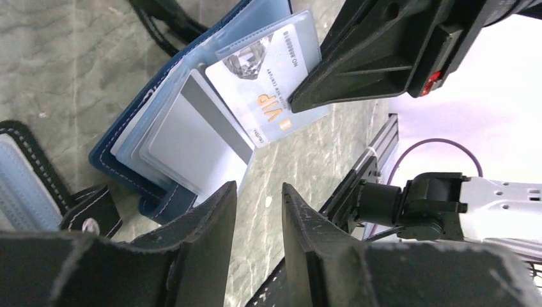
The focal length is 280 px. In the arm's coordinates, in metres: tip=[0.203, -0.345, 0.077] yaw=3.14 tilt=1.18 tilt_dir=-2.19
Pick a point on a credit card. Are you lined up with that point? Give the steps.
Credit card: at (262, 83)
Where the gripper would land, going straight down: (209, 181)
Offset right in the image ≈ 0.017 m
Offset up in the image ≈ 0.060 m
Image right, in the arm's axes = (cos(yaw), sin(yaw)) = (cos(3.14), sin(3.14)) = (-1.000, 0.002)
Image up, in the arm's axes = (-sin(yaw), cos(yaw)) = (-0.002, -1.000)
Move = offset right × image right + offset up × image up = 0.017 × (-1.000, 0.002) + 0.060 × (-0.002, -1.000) = (-0.017, -0.060) m
New position = tip + move = (0.203, -0.345) + (-0.017, -0.060) = (0.186, -0.405) m
Distance to move = √((-0.017)² + (-0.060)²) = 0.062 m
Lined up (within 0.02 m)? 0.062 ≥ 0.02, so no
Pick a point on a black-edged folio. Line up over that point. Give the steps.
Black-edged folio: at (29, 173)
Where the gripper would land, going straight down: (209, 181)
Offset right in the image ≈ -0.084 m
Offset up in the image ≈ 0.010 m
Image right, in the arm's axes = (cos(yaw), sin(yaw)) = (cos(3.14), sin(3.14)) = (-1.000, 0.002)
Image up, in the arm's axes = (-sin(yaw), cos(yaw)) = (-0.002, -1.000)
Move = offset right × image right + offset up × image up = -0.084 × (-1.000, 0.002) + 0.010 × (-0.002, -1.000) = (0.084, -0.010) m
New position = tip + move = (0.203, -0.345) + (0.084, -0.010) = (0.287, -0.355) m
Distance to move = √(0.084² + (-0.010)²) = 0.085 m
Lined up to begin with (within 0.02 m)? 0.085 ≥ 0.02, so no
